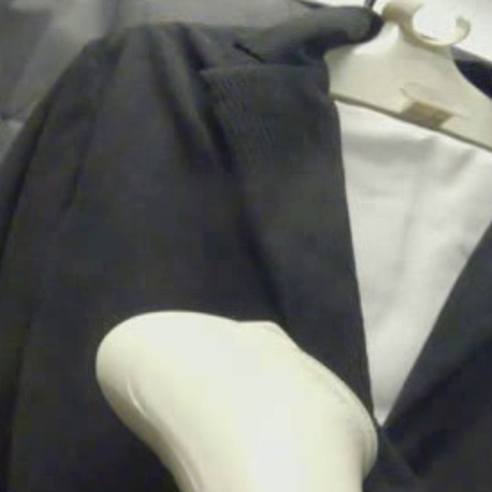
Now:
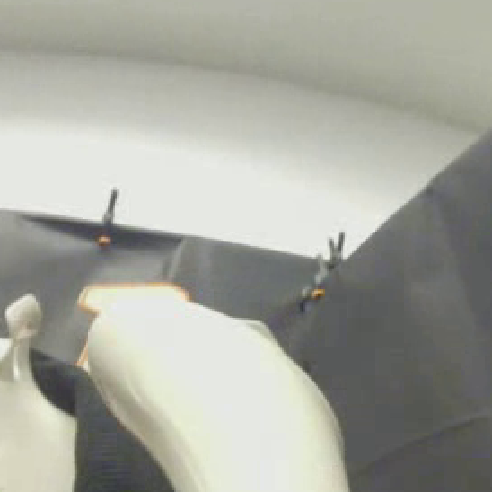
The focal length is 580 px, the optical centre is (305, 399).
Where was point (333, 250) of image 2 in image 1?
out of view
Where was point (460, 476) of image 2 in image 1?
out of view
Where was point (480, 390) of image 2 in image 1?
out of view
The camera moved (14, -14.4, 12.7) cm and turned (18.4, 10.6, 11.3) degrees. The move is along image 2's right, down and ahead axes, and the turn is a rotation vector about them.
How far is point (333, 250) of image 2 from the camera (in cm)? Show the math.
In image 1: out of view, so can't triangulate
Depth by eye ≈ 104.6 cm
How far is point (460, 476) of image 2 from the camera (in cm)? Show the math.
In image 1: out of view, so can't triangulate
Depth by eye ≈ 54.7 cm
